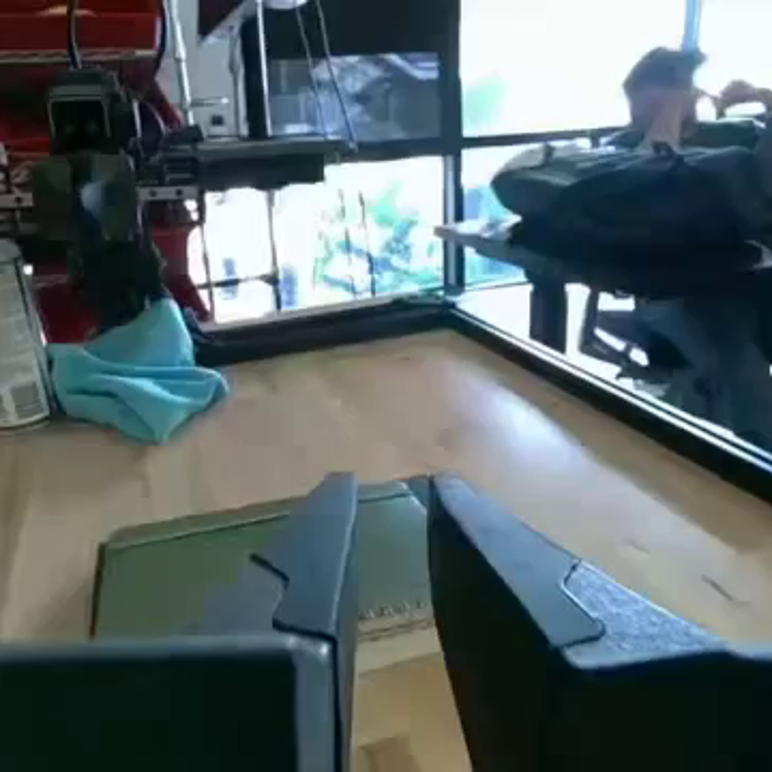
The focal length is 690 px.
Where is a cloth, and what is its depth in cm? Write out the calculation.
Pixel: (134, 387)
Opposite edges: (65, 411), (192, 358)
Size in the image = √((192 - 65)² + (411 - 358)²) = 138 px
Real size ≈ 12.3 cm
Depth = focal length · real size / size in the image = 690 · 12.3 / 138 = 61.5 cm
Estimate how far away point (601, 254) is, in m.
1.216
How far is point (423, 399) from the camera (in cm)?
59.2
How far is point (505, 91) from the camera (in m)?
3.639
